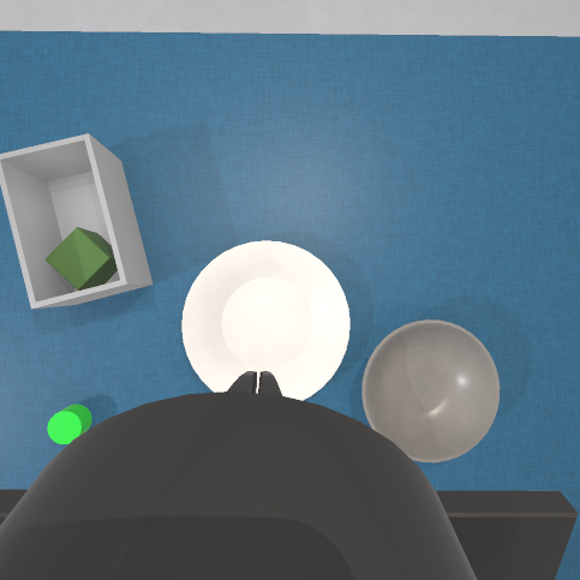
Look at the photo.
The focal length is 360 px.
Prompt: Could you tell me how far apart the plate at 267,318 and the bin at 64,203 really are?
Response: It comes to 9 in.

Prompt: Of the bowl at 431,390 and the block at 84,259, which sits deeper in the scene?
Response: The bowl.

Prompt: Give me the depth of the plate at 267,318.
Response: It's 15 in away.

